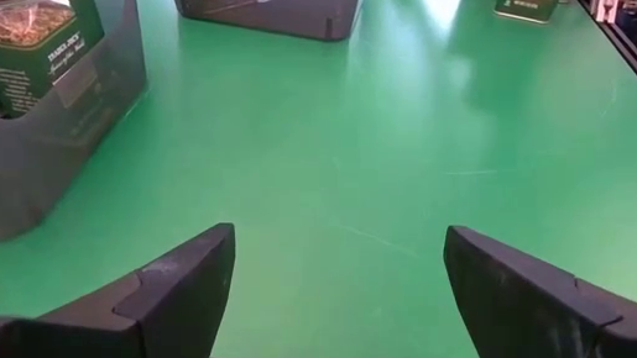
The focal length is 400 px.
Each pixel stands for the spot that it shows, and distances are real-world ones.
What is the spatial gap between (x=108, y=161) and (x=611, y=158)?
1.136 feet

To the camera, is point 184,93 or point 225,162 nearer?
point 225,162

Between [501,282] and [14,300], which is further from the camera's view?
[14,300]

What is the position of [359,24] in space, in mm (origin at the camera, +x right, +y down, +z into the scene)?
(41, -157, 405)

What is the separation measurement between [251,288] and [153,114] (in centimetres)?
16.0

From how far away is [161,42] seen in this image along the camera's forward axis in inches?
13.97

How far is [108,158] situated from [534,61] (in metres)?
0.375

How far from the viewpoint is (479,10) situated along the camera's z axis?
1.482ft

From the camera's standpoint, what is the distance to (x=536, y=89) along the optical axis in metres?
0.347

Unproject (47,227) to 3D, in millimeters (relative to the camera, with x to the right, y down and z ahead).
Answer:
(-149, 27, 213)

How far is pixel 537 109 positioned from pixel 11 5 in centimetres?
35.3

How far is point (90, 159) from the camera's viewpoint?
0.818ft

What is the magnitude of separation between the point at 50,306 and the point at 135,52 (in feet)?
0.603

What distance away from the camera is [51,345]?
0.041 meters

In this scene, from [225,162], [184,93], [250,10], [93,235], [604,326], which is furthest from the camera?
[250,10]

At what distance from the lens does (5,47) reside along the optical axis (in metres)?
0.192

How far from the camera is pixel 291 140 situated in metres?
0.277

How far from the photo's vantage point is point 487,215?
24.5 cm

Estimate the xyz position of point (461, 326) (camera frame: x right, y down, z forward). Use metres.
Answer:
(0.069, 0.071, 0.195)

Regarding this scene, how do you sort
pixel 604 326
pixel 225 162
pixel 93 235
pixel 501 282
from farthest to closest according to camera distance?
pixel 225 162
pixel 93 235
pixel 501 282
pixel 604 326

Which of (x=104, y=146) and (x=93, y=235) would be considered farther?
(x=104, y=146)

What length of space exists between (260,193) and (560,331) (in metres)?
0.192

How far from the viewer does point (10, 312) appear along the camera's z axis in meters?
0.180
